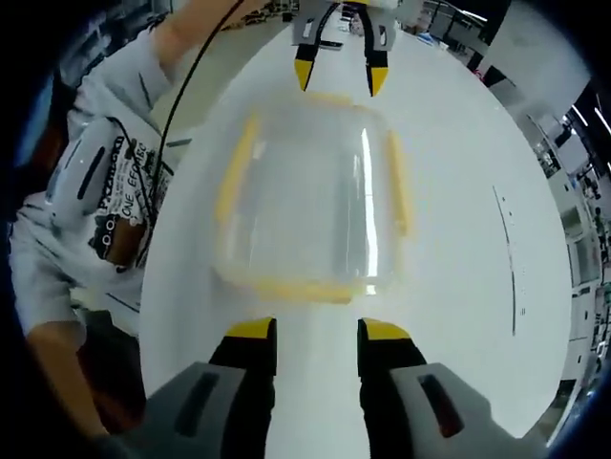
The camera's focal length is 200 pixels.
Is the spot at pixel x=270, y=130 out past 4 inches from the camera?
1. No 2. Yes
2. Yes
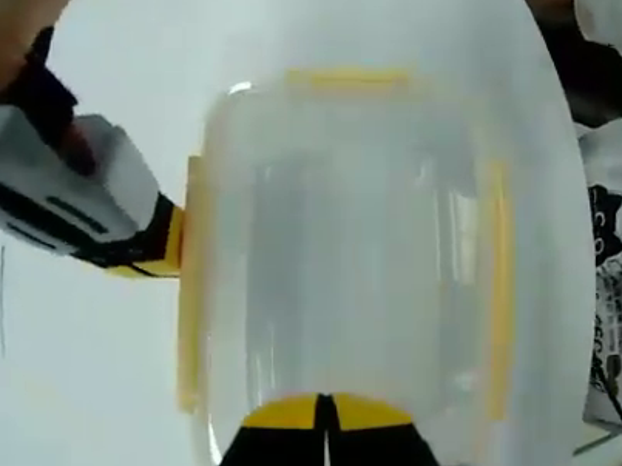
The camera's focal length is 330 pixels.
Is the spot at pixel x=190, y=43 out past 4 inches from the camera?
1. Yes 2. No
1. Yes
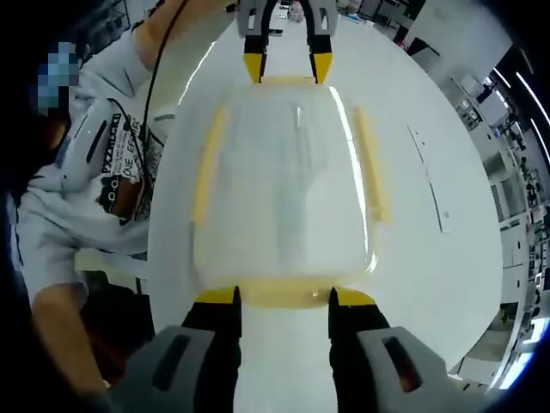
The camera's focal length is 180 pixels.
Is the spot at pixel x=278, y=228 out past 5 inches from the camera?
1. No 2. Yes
2. Yes
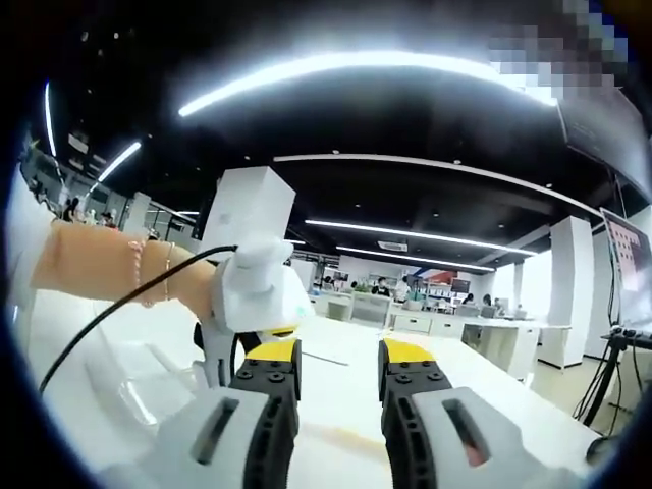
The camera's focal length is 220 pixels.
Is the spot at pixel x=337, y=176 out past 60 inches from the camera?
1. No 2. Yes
2. Yes
